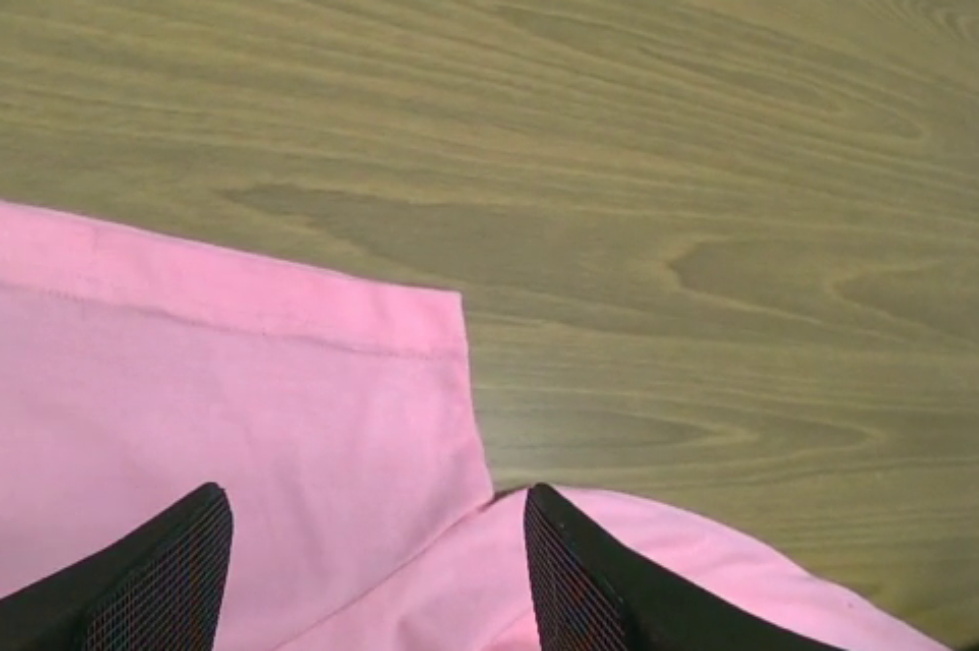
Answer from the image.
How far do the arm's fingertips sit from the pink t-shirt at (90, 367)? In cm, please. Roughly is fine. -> 12 cm.
